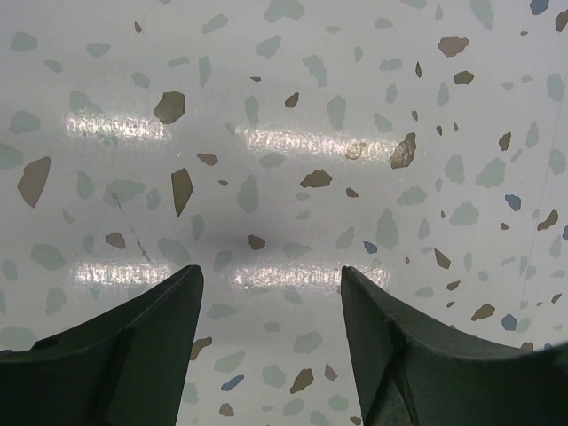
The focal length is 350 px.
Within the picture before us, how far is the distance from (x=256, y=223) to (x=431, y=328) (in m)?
0.137

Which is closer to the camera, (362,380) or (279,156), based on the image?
(362,380)

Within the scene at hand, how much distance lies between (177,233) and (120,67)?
0.093 meters

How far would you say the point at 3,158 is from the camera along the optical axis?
175mm

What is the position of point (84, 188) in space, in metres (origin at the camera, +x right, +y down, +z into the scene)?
(-0.110, -0.015, 0.185)

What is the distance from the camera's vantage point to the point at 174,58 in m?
0.182

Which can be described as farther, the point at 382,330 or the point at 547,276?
the point at 547,276

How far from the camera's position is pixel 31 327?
0.629 ft

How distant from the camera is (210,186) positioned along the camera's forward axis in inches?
7.78

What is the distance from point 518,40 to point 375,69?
9.9 cm

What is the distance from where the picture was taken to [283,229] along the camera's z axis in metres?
0.210

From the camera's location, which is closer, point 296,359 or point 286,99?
point 286,99

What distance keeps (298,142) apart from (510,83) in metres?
0.146

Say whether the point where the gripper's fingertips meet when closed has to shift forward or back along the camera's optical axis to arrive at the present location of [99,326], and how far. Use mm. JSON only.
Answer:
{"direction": "back", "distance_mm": 65}

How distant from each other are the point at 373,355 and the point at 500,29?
22.4cm

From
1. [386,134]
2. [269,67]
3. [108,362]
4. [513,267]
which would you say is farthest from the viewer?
[513,267]

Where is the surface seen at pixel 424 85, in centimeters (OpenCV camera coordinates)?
(8.3, -8.0, 21.2)

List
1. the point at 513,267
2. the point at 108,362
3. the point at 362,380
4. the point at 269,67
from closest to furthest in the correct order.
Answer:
the point at 108,362 → the point at 362,380 → the point at 269,67 → the point at 513,267

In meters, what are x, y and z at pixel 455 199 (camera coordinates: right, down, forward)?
(0.111, -0.011, 0.230)

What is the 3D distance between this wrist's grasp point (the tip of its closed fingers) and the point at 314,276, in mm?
77

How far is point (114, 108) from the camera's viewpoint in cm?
18.1

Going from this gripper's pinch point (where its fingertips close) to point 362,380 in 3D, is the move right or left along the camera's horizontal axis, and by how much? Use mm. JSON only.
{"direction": "right", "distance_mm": 31}

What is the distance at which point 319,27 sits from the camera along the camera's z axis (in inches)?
7.63

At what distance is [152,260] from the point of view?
0.651ft

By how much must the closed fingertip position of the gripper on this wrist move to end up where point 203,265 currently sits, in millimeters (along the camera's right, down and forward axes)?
(-43, 5, 56)

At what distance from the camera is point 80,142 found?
180 millimetres
